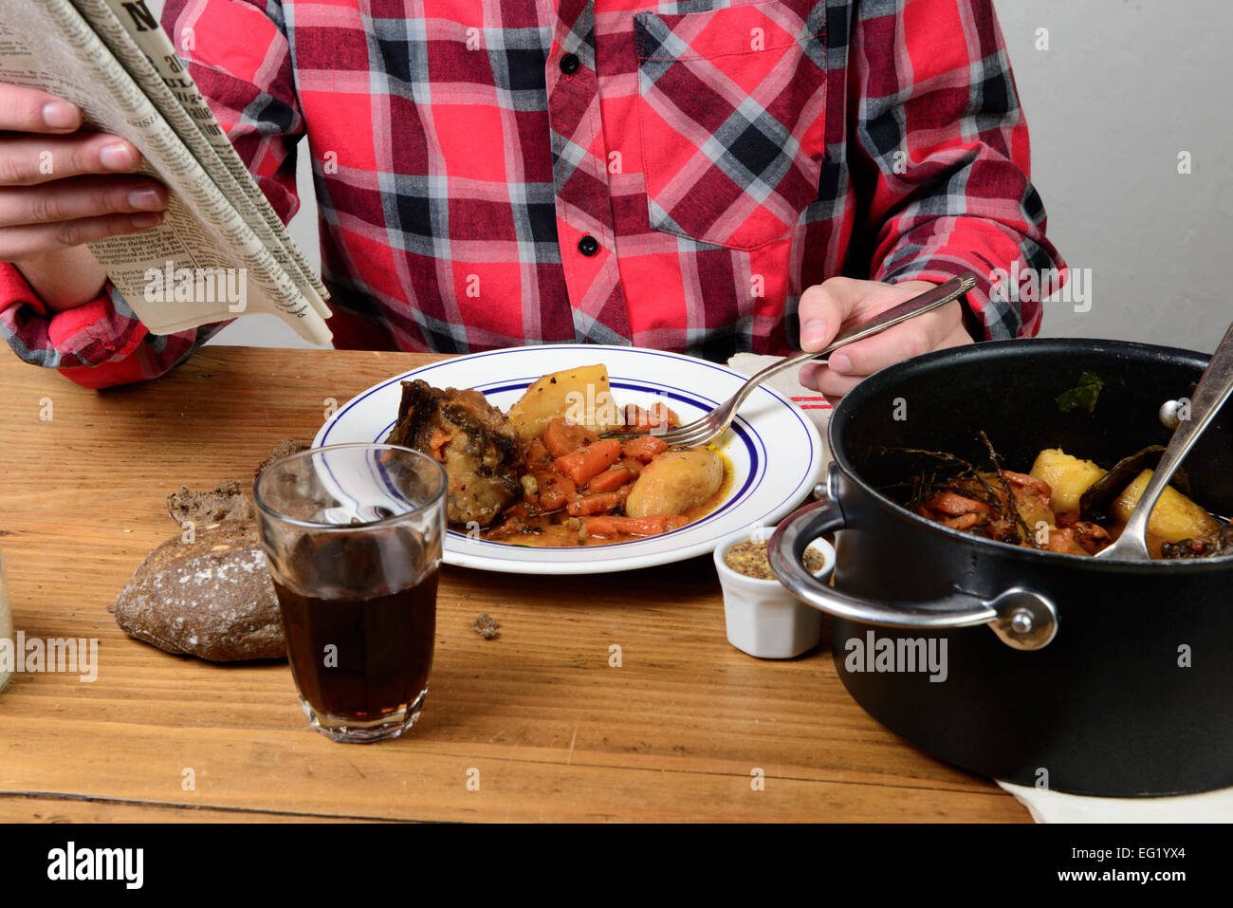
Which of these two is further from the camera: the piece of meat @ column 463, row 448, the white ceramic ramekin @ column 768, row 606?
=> It's the piece of meat.
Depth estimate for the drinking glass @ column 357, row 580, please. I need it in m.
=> The camera is 0.691 m from the drinking glass @ column 357, row 580.
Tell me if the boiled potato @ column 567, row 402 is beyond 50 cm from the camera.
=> Yes
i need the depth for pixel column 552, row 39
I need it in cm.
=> 104.9 cm.
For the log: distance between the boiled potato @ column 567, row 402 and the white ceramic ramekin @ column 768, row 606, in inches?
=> Somewhere around 9.7 in.
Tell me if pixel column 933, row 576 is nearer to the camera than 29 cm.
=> No
